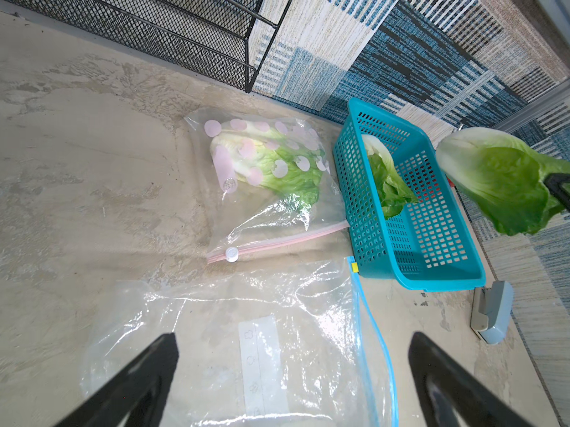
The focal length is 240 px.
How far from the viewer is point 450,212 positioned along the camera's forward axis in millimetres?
494

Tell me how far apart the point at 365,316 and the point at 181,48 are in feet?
1.696

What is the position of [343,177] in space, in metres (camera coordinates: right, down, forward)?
(0.119, -0.070, 0.481)

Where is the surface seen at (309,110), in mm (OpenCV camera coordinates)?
(61, -239, 583)

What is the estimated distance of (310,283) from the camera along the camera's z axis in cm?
37.2

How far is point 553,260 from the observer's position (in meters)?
0.596

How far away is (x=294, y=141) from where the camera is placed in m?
0.370

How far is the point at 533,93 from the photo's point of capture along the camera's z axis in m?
0.604

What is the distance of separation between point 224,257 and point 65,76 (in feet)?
1.028

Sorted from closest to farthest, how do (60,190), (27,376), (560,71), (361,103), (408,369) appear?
(27,376)
(60,190)
(408,369)
(361,103)
(560,71)

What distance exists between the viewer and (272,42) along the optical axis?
1.315 ft

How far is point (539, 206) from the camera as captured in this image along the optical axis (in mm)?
291

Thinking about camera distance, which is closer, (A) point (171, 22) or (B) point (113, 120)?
(B) point (113, 120)

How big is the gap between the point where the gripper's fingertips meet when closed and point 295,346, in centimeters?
26.3

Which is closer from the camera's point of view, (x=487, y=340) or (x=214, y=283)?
(x=214, y=283)

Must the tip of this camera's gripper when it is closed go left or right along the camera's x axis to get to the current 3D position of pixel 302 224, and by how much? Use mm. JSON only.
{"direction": "right", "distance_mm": 24}

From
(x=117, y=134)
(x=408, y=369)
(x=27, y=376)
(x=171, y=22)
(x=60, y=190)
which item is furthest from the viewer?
(x=408, y=369)

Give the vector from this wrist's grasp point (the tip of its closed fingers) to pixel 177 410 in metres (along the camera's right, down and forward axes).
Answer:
(-0.111, 0.139, 0.155)

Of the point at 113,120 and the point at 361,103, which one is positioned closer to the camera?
the point at 113,120

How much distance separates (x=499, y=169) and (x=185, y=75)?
51.3cm

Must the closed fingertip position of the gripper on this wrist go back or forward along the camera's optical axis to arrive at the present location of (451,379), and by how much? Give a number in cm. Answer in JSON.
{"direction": "back", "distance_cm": 2.6}

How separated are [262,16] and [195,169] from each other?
24.9cm

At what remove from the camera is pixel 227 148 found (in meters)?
0.334

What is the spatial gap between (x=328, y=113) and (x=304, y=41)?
186 mm

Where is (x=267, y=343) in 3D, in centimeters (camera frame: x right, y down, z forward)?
(-2.2, 15.7, 31.4)

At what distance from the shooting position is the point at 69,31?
352 mm

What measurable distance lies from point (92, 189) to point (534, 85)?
95.3 cm
